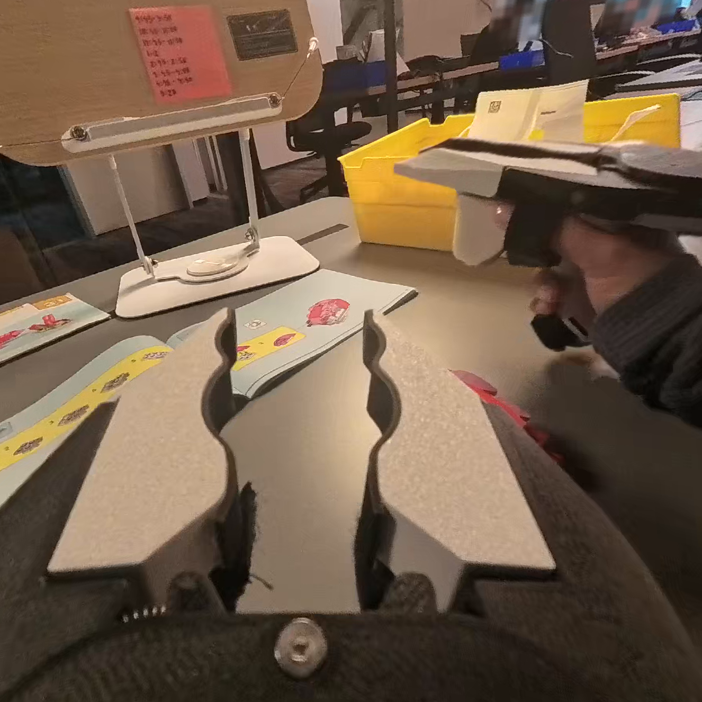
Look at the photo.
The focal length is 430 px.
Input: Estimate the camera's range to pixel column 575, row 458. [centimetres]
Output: 22.5 centimetres
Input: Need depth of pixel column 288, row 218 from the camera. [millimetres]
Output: 679 millimetres
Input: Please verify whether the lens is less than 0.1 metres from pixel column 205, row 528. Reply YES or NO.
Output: YES
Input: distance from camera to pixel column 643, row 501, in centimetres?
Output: 20.2 centimetres
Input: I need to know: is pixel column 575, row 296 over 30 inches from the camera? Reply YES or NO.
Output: NO
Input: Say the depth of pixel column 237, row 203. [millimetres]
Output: 2993 millimetres
